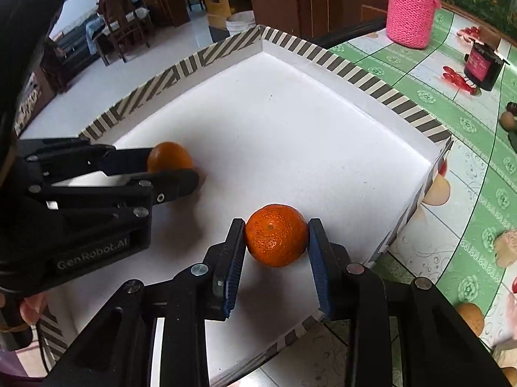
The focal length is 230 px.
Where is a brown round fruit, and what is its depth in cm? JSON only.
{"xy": [275, 233], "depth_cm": 10.8}
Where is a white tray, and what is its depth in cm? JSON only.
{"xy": [273, 126], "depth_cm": 18.3}
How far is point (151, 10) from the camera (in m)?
2.557
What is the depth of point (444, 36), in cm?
29.5
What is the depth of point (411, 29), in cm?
24.5
